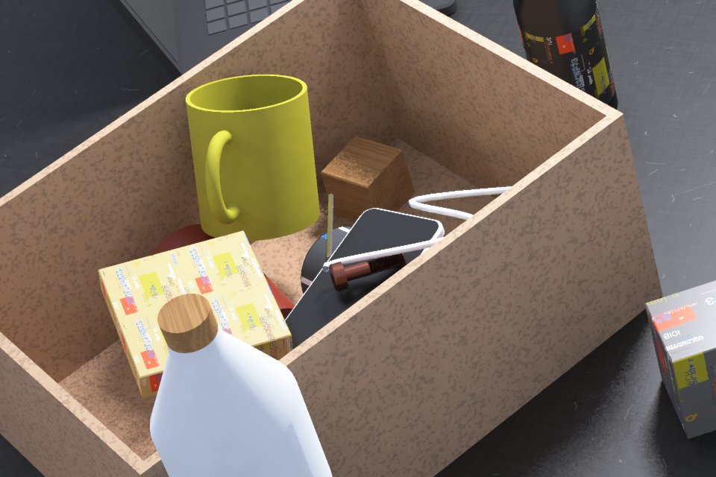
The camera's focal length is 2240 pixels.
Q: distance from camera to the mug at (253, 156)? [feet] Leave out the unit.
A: 5
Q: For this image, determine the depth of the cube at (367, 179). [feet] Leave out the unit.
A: 5
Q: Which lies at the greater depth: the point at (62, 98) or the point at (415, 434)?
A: point at (62, 98)
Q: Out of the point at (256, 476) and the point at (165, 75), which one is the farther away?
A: point at (165, 75)
